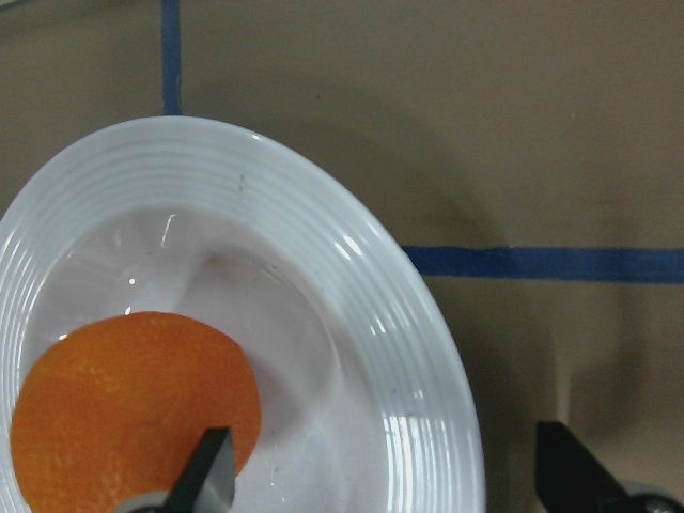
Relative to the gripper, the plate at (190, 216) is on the left.
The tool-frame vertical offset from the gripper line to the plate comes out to 70 mm up.
